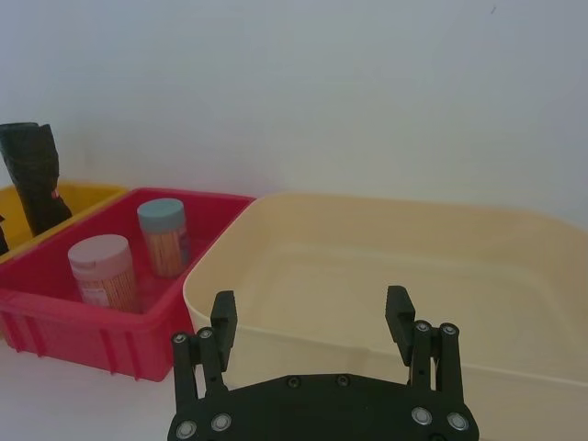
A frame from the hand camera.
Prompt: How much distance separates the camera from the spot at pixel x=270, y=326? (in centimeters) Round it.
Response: 35 cm

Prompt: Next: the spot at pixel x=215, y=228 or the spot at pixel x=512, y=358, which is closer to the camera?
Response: The spot at pixel x=512, y=358

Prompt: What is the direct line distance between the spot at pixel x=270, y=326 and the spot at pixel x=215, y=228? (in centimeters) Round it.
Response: 18 cm

